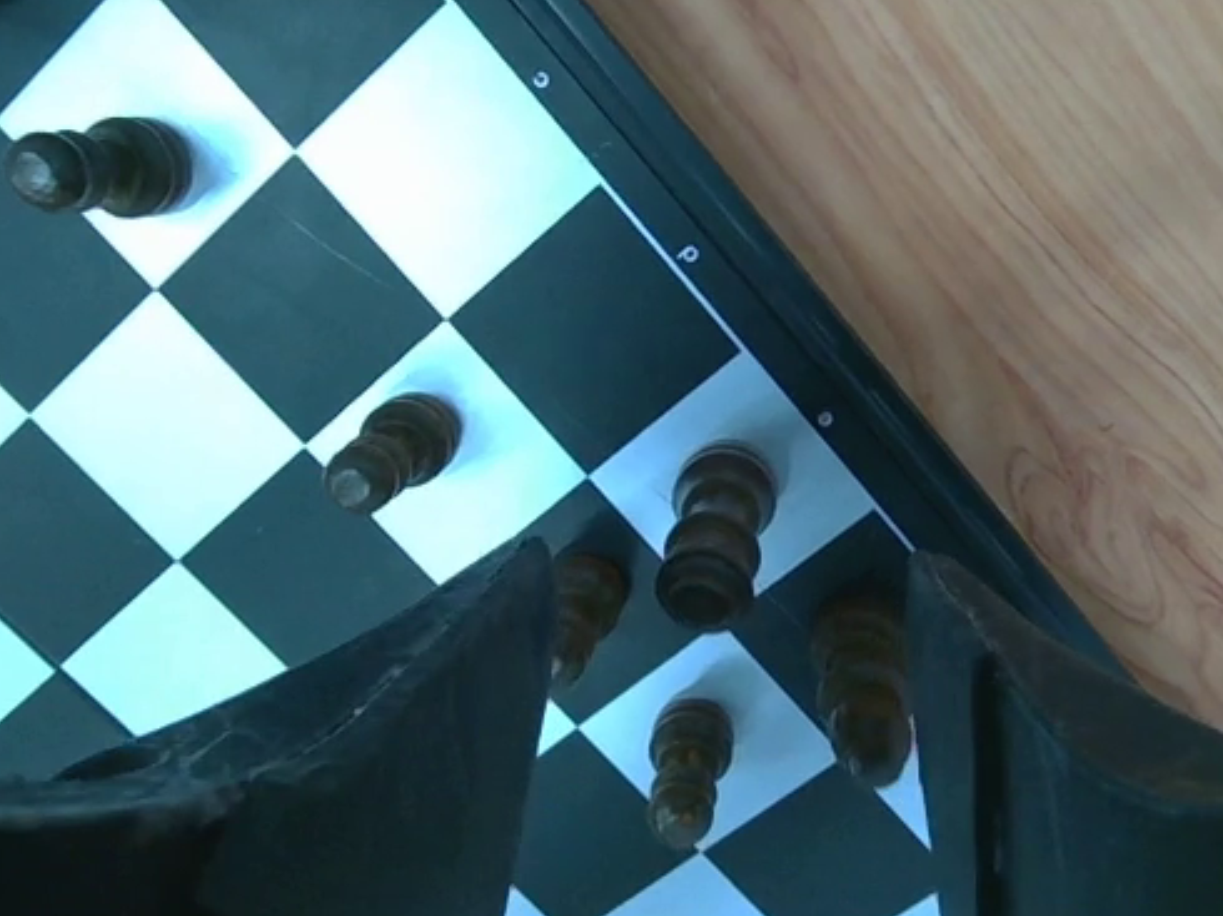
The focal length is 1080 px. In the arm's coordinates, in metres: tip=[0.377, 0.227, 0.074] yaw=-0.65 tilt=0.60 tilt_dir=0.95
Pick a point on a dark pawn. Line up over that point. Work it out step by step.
Dark pawn: at (113, 168)
Going straight down, the gripper lands at: (725, 567)
Error right in the picture ≈ -0.092 m
Error up in the picture ≈ 0.055 m
Picture right, in the arm's axes = (cos(yaw), sin(yaw)) = (cos(-0.65), sin(-0.65)) = (0.796, -0.605)
Picture up, in the arm's axes = (-sin(yaw), cos(yaw)) = (0.605, 0.796)
Move = error right · picture right + error up · picture up = -0.092 · (0.796, -0.605) + 0.055 · (0.605, 0.796) = (-0.040, 0.099) m
Goal = tip + move = (0.377, 0.227) + (-0.040, 0.099) = (0.337, 0.326) m
Length of the move = √((-0.040)² + 0.099²) = 0.107 m
Already lined up (within 0.02 m)? 0.107 ≥ 0.02, so no
